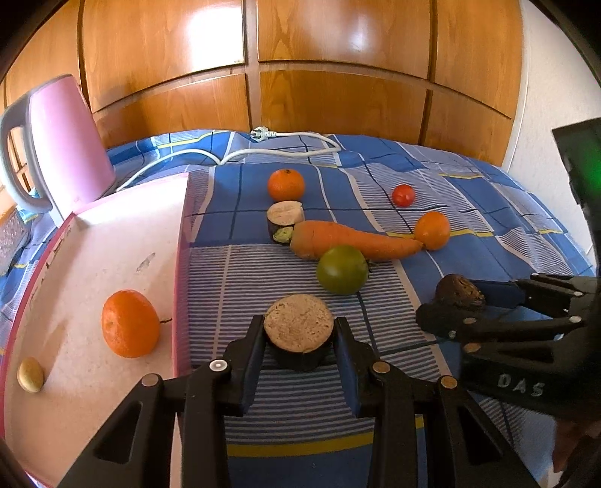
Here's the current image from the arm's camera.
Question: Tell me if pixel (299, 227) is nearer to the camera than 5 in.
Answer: No

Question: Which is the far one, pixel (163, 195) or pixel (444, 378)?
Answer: Farther: pixel (163, 195)

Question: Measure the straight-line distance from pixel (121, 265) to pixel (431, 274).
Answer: I'd say 10.5 in.

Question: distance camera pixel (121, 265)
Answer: The depth is 6.4 in.

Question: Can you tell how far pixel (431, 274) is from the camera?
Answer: Its depth is about 6.5 in.

